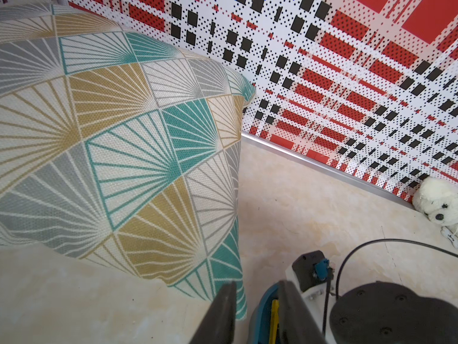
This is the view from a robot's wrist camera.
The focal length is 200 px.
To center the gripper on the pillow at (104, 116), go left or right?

Left.

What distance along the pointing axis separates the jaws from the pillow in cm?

~12.4 cm.

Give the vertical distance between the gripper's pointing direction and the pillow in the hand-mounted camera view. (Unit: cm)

5.2 cm up.

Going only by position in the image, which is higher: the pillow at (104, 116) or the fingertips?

The pillow at (104, 116).

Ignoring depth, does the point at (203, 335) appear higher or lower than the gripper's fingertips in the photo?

Lower.

